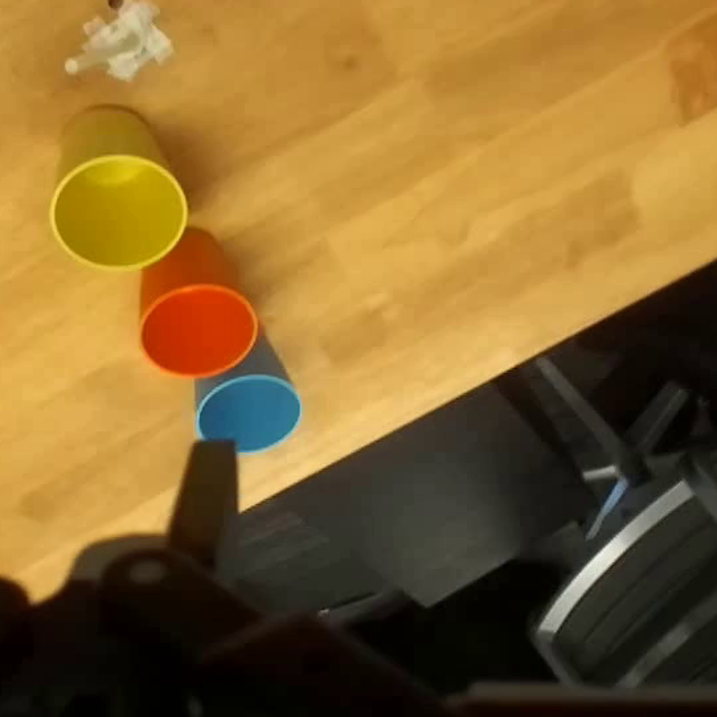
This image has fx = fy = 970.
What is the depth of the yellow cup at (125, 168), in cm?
58.7
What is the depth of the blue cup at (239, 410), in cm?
71.4
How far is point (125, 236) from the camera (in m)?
0.594
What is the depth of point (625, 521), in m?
1.617
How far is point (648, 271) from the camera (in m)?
0.802
